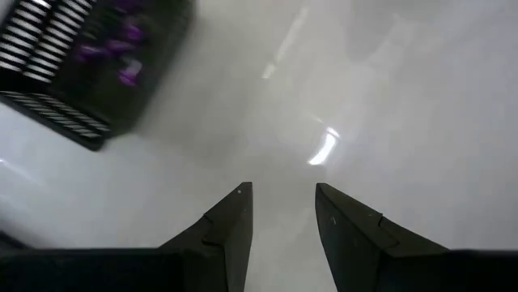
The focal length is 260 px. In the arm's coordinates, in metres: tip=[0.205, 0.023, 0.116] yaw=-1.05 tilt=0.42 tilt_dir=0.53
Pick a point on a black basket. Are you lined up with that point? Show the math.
Black basket: at (69, 92)
Spot straight below the gripper: (274, 180)
Offset right in the image ≈ -0.184 m
Offset up in the image ≈ 0.079 m
Image right, in the arm's axes = (cos(yaw), sin(yaw)) = (cos(-1.05), sin(-1.05)) = (0.498, -0.867)
Image up, in the arm's axes = (-sin(yaw), cos(yaw)) = (0.867, 0.498)
Move = offset right × image right + offset up × image up = -0.184 × (0.498, -0.867) + 0.079 × (0.867, 0.498) = (-0.023, 0.199) m
Goal = tip + move = (0.205, 0.023) + (-0.023, 0.199) = (0.182, 0.222) m
Distance to move = √((-0.023)² + 0.199²) = 0.200 m
Lined up (within 0.02 m)? 0.200 ≥ 0.02, so no
